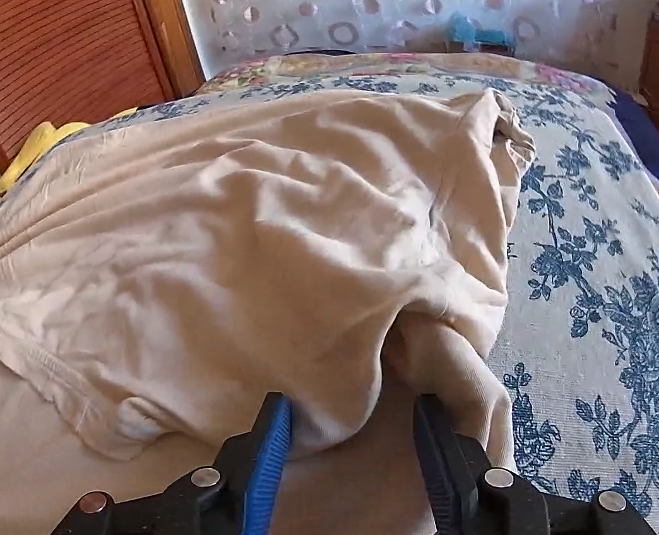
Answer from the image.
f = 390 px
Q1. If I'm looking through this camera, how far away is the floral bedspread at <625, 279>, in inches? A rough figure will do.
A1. 6 inches

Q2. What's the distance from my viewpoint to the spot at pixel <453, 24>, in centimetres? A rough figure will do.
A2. 156 centimetres

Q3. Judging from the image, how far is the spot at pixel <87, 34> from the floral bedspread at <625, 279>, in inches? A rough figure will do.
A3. 51 inches

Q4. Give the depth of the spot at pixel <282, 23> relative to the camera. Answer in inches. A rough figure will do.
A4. 70 inches

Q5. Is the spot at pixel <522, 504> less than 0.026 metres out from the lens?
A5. No

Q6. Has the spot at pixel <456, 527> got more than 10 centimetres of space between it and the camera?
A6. No

